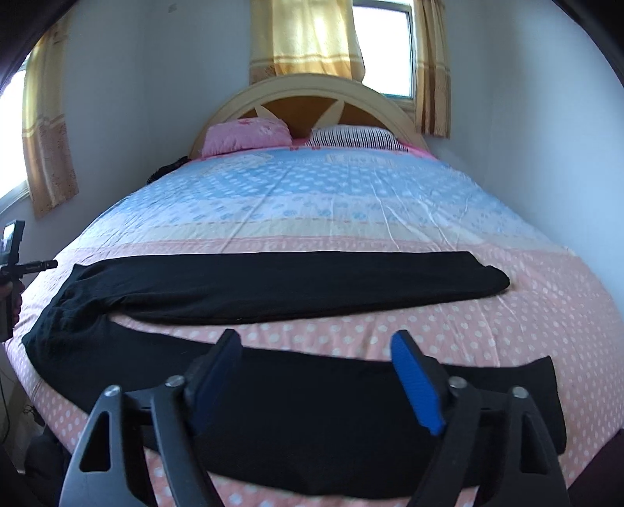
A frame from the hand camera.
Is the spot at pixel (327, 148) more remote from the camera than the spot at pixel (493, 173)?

No

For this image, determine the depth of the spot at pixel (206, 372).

7.7 cm

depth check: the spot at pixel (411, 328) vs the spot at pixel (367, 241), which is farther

The spot at pixel (367, 241)

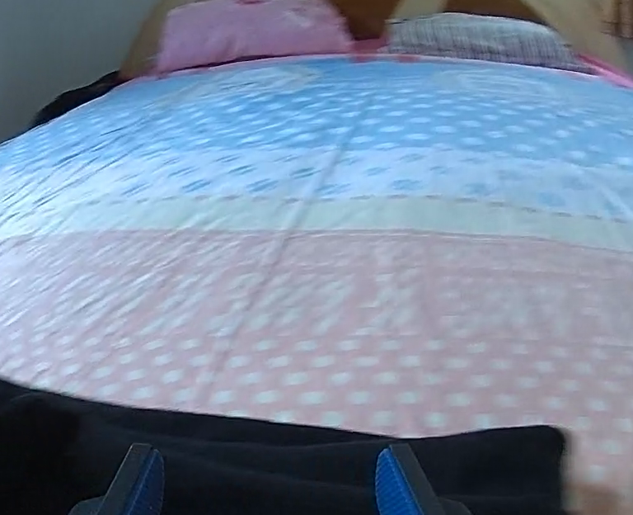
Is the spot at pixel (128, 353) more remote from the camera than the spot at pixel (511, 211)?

No

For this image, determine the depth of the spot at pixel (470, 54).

130.6 cm

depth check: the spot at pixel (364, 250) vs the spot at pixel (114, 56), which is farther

The spot at pixel (114, 56)

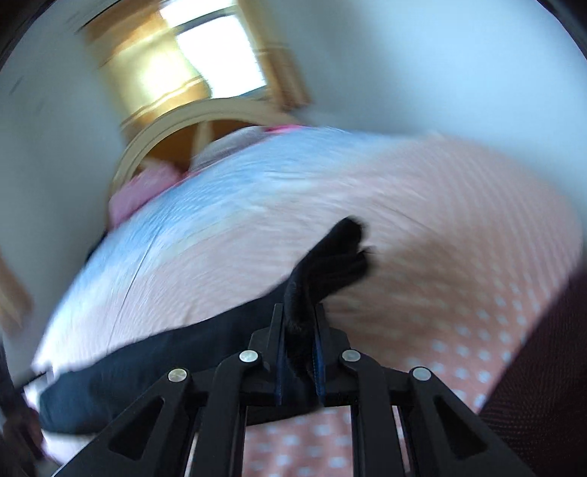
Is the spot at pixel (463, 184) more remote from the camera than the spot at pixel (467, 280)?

Yes

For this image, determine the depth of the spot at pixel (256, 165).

83.9 cm

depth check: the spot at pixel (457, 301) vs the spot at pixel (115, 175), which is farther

The spot at pixel (115, 175)

